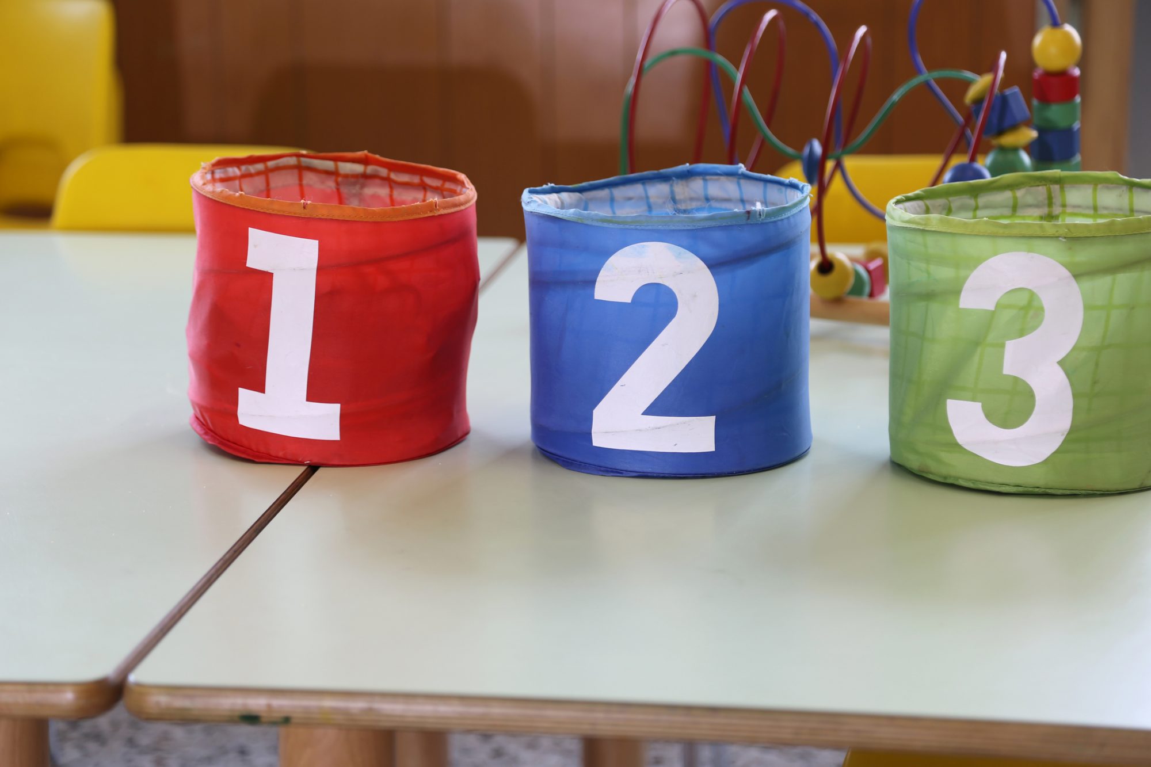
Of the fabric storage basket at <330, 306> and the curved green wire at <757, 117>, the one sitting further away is the curved green wire.
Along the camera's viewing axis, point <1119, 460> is 73 cm out.
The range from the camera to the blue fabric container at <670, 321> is 74 cm.
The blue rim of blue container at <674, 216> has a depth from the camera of 73 cm.
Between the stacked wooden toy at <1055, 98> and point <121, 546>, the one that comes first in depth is point <121, 546>.
